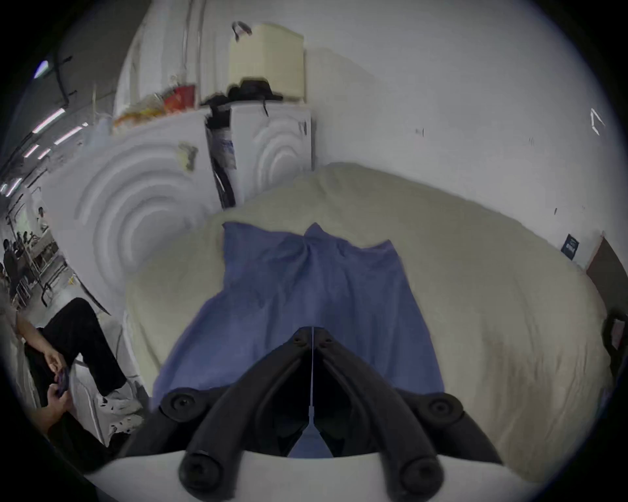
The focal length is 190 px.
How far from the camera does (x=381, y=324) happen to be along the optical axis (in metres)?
0.24

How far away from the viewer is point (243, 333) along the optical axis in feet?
0.72

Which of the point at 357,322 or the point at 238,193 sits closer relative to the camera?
the point at 357,322

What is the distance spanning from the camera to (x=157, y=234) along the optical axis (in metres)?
0.42

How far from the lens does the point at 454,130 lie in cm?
62.0

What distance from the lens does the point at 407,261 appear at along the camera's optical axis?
0.33 metres

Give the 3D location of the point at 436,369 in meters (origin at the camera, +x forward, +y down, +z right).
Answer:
(0.175, 0.153, 0.158)

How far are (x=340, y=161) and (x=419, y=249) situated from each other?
90.1 cm

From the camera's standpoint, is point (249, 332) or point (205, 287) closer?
point (249, 332)

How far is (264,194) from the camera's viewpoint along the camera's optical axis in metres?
0.59

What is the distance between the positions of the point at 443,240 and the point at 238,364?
48.8 cm

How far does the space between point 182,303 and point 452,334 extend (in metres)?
0.43

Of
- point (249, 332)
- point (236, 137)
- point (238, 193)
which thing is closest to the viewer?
point (249, 332)

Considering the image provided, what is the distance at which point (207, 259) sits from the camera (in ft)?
1.12

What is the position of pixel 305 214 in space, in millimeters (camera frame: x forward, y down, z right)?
(475, -98, -22)

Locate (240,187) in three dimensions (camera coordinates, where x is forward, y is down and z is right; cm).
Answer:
(65.0, -24.9, -28.3)

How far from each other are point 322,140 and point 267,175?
0.54 m

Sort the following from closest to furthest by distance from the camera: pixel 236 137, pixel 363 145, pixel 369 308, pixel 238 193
1. pixel 369 308
2. pixel 236 137
3. pixel 238 193
4. pixel 363 145

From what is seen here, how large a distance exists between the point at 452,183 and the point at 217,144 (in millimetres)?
1117

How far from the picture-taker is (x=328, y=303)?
0.27 m

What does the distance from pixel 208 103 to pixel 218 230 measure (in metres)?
0.45

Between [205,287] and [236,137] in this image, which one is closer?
[205,287]

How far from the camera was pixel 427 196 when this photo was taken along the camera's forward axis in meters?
0.64
